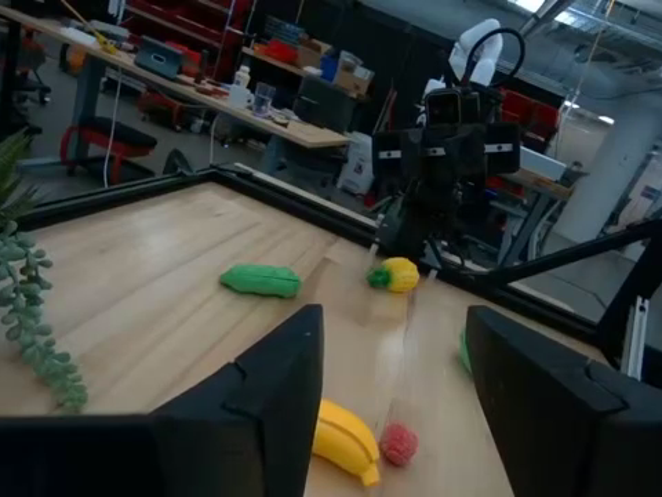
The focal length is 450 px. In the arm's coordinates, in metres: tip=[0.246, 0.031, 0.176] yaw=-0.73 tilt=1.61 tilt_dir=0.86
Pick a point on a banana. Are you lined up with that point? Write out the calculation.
Banana: pixel (342, 435)
Where the gripper would land if it went straight down: below the image
Gap right in the image ≈ 0.043 m
Gap up in the image ≈ 0.156 m
Image right, in the arm's axes = (cos(yaw), sin(yaw)) = (cos(-0.73), sin(-0.73)) = (0.745, -0.667)
Image up, in the arm's axes = (-sin(yaw), cos(yaw)) = (0.667, 0.745)
Move = gap right × image right + gap up × image up = 0.043 × (0.745, -0.667) + 0.156 × (0.667, 0.745) = (0.136, 0.088) m
Target = tip + move = (0.246, 0.031) + (0.136, 0.088) = (0.382, 0.119) m
Length of the move = √(0.136² + 0.088²) = 0.162 m
Lined up (within 0.02 m)? 0.162 ≥ 0.02, so no
